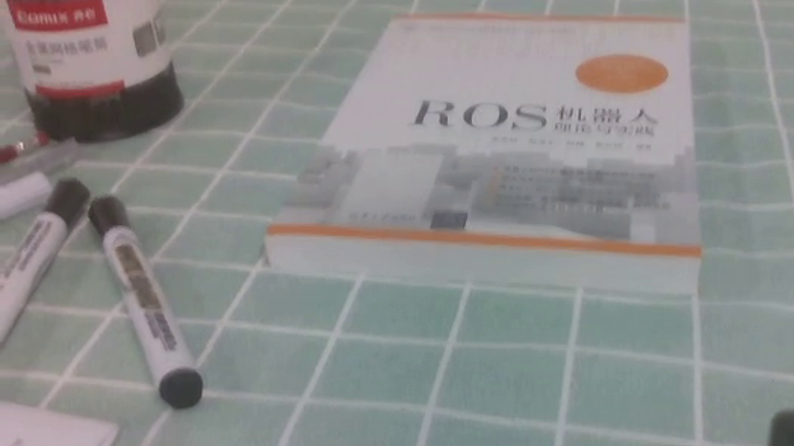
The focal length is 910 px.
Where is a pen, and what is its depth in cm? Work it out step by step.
Pixel: (170, 359)
Opposite edges: (127, 309), (162, 295)
Apparent size = √((162 − 127)² + (309 − 295)²) = 38 px
Real size ≈ 1.4 cm
Depth = focal length × real size ÷ apparent size = 910 × 1.4 ÷ 38 = 33.5 cm
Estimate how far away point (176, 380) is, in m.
0.330
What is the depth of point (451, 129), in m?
0.468
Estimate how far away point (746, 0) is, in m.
0.649
